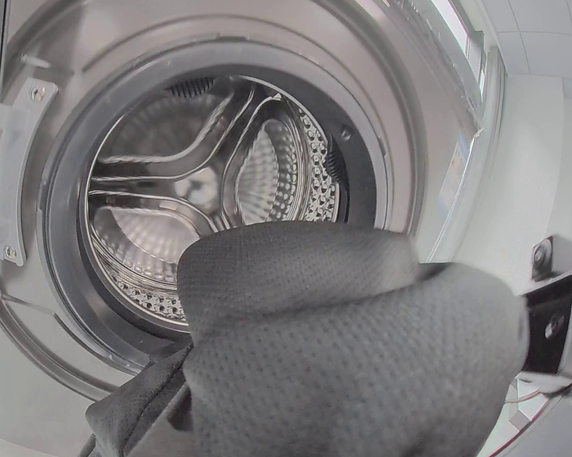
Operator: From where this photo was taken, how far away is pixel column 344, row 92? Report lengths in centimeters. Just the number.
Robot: 17.4
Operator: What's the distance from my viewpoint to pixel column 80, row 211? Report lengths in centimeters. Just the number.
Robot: 14.7
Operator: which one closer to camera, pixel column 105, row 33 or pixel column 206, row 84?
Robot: pixel column 105, row 33
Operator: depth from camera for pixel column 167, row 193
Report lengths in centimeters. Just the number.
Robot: 38.6
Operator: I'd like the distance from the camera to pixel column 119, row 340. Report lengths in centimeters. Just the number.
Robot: 15.5
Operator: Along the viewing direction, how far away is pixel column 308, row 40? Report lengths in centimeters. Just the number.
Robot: 15.2
